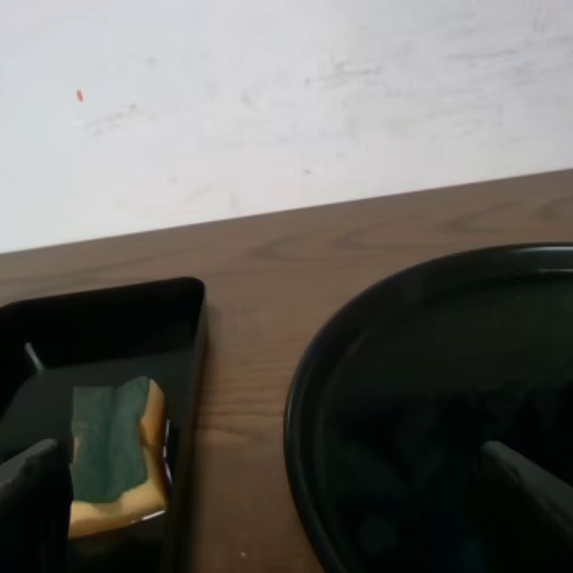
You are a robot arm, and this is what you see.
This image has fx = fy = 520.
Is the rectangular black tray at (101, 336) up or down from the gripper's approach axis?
Down
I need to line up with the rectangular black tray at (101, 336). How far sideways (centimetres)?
Left: 14.3 centimetres
